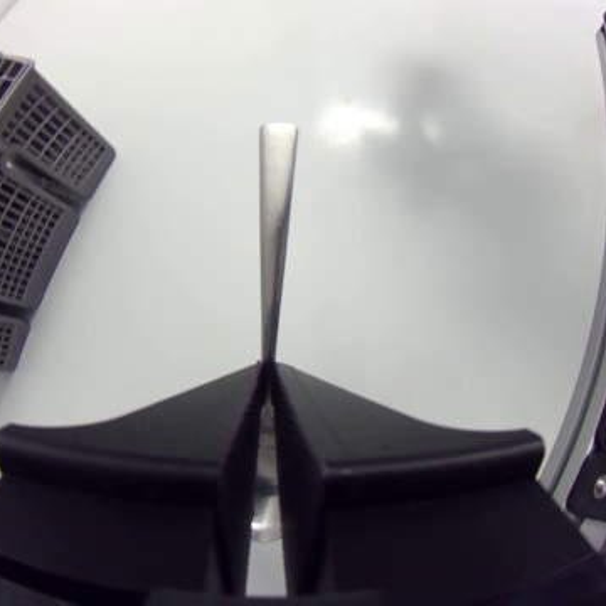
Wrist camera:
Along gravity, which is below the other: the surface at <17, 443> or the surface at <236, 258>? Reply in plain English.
The surface at <236, 258> is lower.
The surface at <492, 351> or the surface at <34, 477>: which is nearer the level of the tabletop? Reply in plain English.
The surface at <492, 351> is lower.
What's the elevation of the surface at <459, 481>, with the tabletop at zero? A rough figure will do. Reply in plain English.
It's 0.18 m up.
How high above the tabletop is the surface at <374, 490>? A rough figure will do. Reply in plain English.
It's 0.19 m up.
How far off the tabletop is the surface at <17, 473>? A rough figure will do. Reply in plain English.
Its height is 0.19 m.
